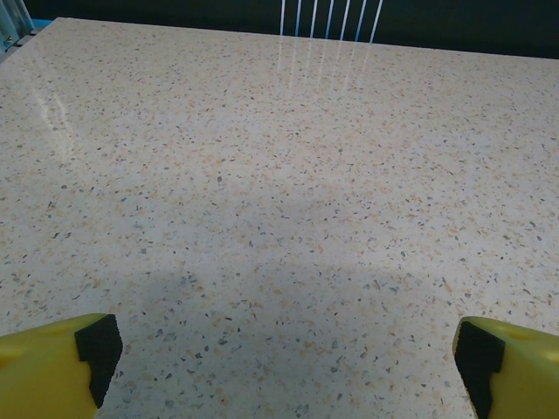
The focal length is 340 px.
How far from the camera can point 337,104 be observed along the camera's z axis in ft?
1.005

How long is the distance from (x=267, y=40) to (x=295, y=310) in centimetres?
32.4

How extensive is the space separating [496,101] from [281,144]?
0.228 m

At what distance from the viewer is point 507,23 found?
39.8 cm

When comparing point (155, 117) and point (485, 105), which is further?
point (485, 105)

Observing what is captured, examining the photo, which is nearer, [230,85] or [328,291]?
[328,291]

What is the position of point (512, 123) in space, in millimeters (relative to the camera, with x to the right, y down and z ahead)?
(211, -78, 305)

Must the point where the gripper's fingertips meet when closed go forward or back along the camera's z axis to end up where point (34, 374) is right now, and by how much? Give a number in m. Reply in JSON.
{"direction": "back", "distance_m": 0.029}

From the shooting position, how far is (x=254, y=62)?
13.75 inches

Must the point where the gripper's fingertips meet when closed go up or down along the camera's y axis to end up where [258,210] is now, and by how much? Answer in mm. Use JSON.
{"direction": "up", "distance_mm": 33}

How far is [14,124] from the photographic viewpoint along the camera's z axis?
0.845ft

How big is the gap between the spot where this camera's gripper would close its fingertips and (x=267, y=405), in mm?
72

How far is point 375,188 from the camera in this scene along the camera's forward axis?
237 millimetres

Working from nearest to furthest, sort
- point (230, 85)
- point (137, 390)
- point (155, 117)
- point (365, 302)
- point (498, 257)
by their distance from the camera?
point (137, 390) → point (365, 302) → point (498, 257) → point (155, 117) → point (230, 85)

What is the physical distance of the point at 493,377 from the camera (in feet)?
0.250

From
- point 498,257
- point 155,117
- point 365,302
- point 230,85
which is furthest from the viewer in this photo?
point 230,85

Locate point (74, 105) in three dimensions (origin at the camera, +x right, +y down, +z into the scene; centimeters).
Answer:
(-17.0, -8.6, 28.0)

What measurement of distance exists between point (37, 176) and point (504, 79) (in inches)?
17.39

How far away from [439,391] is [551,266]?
4.52 inches

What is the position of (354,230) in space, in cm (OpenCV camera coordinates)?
(4.6, 1.3, 21.1)

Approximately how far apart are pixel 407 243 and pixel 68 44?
0.380 metres

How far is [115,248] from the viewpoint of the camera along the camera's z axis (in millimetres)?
191

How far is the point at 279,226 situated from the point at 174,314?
7.8 centimetres

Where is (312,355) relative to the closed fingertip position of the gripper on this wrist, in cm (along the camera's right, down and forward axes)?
(1.4, 3.5, 6.6)

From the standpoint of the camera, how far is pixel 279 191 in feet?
0.751

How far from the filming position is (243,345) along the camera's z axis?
161 millimetres

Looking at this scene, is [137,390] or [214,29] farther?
[214,29]
